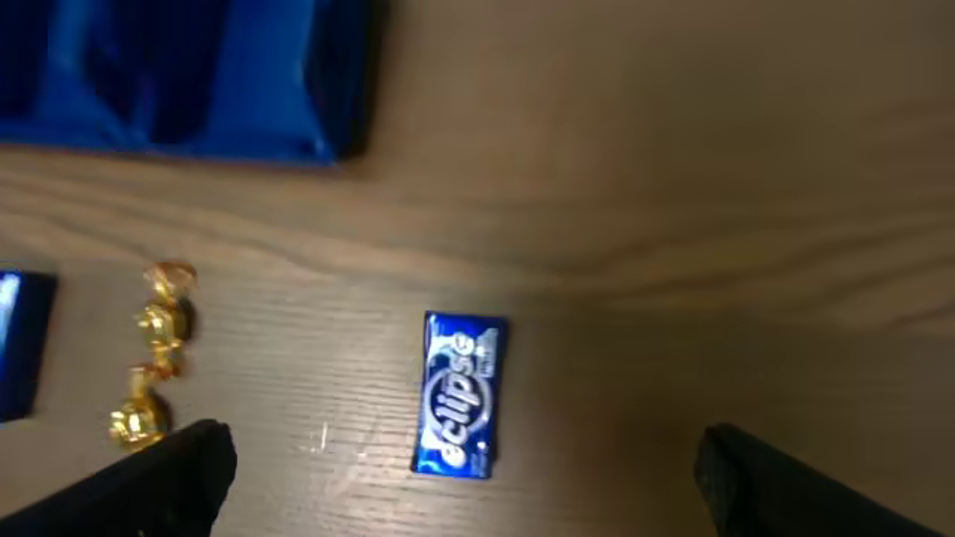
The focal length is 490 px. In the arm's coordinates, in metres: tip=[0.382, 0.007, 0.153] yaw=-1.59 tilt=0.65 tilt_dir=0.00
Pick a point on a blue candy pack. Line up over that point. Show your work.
Blue candy pack: pixel (466, 337)
Going straight down, the gripper lands at: (481, 381)
Gap right in the picture ≈ -0.007 m
Gap up in the picture ≈ 0.020 m
Picture right, in the arm's axes = (cos(yaw), sin(yaw)) = (cos(-1.59), sin(-1.59)) = (-0.019, -1.000)
Picture up, in the arm's axes = (-sin(yaw), cos(yaw)) = (1.000, -0.019)
Move = gap right · picture right + gap up · picture up = -0.007 · (-0.019, -1.000) + 0.020 · (1.000, -0.019) = (0.020, 0.007) m
Goal = tip + move = (0.382, 0.007) + (0.020, 0.007) = (0.402, 0.014) m
Length of the move = √(0.020² + 0.007²) = 0.021 m
Lined up before moving (within 0.02 m)? 0.021 ≥ 0.02, so no
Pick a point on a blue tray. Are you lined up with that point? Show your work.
Blue tray: pixel (224, 79)
Going straight down, the gripper lands at: (481, 381)
Gap right in the picture ≈ -0.149 m
Gap up in the picture ≈ 0.161 m
Picture right, in the arm's axes = (cos(yaw), sin(yaw)) = (cos(-1.59), sin(-1.59)) = (-0.019, -1.000)
Picture up, in the arm's axes = (-sin(yaw), cos(yaw)) = (1.000, -0.019)
Move = gap right · picture right + gap up · picture up = -0.149 · (-0.019, -1.000) + 0.161 · (1.000, -0.019) = (0.164, 0.146) m
Goal = tip + move = (0.382, 0.007) + (0.164, 0.146) = (0.546, 0.153) m
Length of the move = √(0.164² + 0.146²) = 0.220 m
Lined up (within 0.02 m)? 0.220 ≥ 0.02, so no
